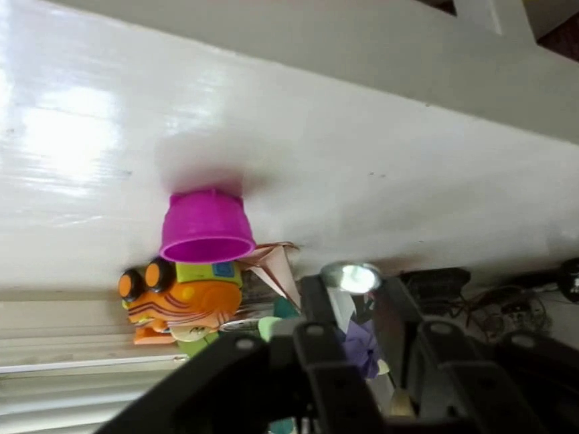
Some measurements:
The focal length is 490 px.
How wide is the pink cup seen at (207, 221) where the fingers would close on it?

Maybe 5.1 cm.

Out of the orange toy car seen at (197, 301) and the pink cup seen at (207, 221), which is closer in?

The pink cup sits closer.

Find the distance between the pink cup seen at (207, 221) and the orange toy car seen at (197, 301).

That's roughly 15.4 cm.

